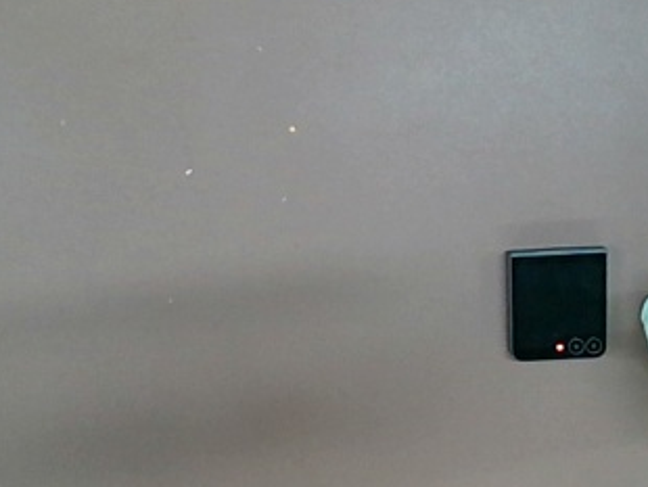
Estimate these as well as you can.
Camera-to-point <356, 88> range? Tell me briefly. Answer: Looking through the camera, point <356, 88> is about 592 millimeters away.
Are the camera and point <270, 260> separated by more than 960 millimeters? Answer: no
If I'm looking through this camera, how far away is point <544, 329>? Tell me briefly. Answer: In this image, the depth of point <544, 329> is roughly 593 millimeters.
